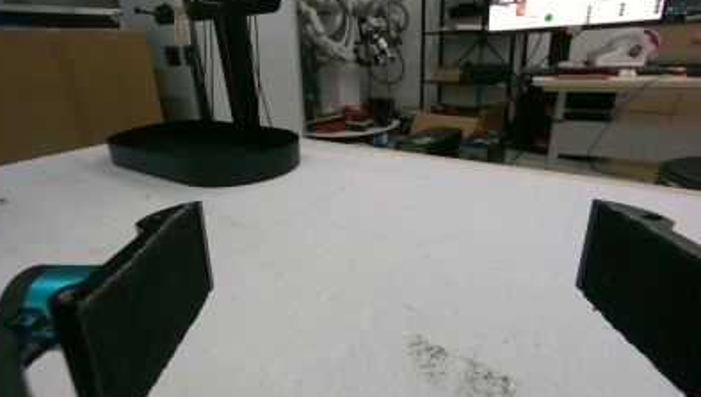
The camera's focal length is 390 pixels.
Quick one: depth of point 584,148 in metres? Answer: 1.69 m.
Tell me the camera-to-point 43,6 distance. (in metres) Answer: 1.85 m.
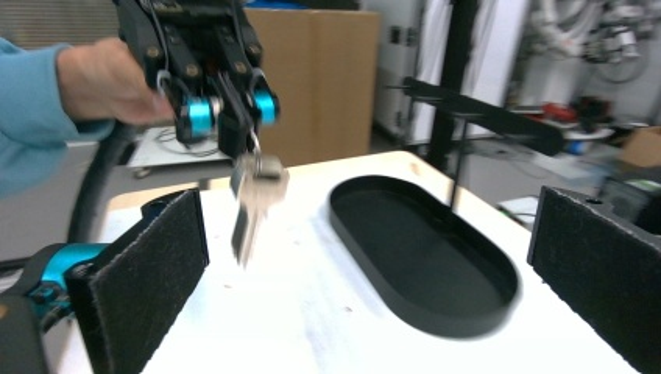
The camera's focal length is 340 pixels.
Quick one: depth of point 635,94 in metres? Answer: 2.57 m.
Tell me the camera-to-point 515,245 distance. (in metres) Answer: 0.45 m.
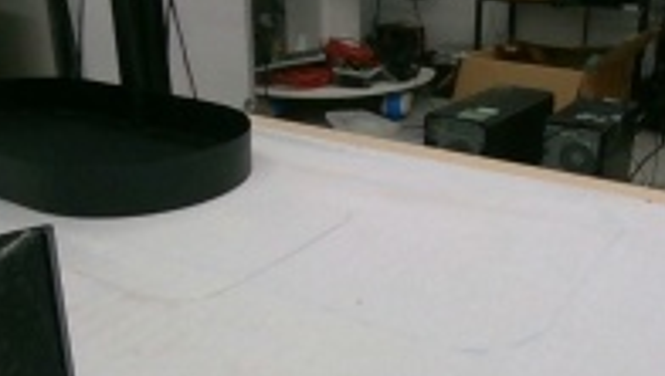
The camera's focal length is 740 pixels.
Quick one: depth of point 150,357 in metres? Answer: 0.28 m.
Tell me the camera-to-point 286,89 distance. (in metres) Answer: 2.96 m.
